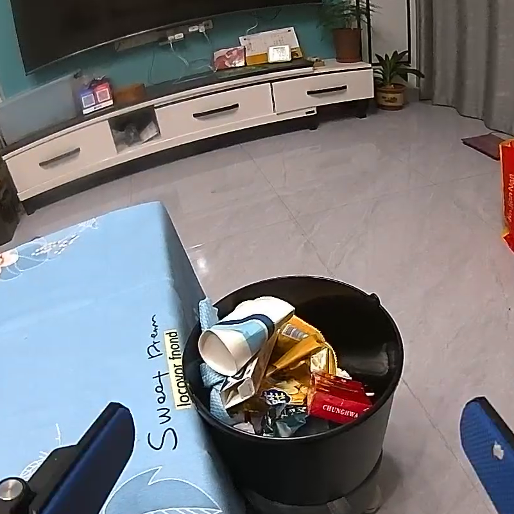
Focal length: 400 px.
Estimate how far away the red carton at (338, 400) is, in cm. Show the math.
True size ~ 5.6 cm
Opposite edges: (310, 395), (371, 407)
Apparent size = sqrt((371 - 310)**2 + (407 - 395)**2) = 62 px
Distance from the camera = focal length * true size / apparent size = 400 * 5.6 / 62 = 36.1 cm
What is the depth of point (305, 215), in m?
1.394
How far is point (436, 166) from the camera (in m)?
1.640
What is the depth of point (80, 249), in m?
0.585
